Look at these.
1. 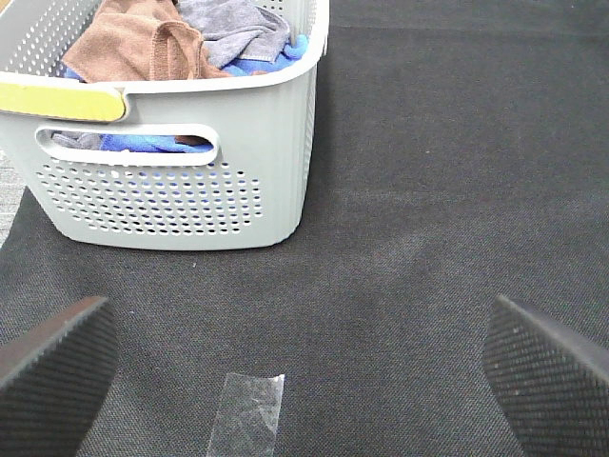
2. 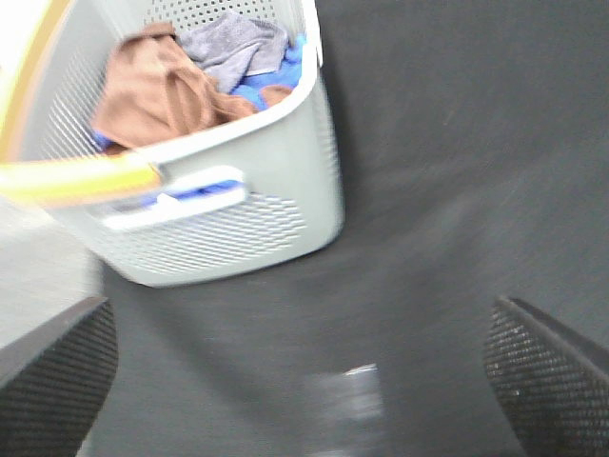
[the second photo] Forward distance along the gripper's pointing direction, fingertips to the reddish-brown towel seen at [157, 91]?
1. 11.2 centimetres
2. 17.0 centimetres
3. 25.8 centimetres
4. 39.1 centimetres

4

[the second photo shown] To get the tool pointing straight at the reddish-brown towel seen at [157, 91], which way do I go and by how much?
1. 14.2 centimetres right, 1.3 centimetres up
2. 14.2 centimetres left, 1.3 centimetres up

2

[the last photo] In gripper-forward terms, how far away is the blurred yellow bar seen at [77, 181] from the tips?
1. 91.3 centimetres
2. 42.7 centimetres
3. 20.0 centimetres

3

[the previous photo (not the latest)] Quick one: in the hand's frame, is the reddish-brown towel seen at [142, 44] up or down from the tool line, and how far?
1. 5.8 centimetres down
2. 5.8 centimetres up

2

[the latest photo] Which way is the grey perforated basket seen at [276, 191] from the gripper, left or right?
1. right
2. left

2

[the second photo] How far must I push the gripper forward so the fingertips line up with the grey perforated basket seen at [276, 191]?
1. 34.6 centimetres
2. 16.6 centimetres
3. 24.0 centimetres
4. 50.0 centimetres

3

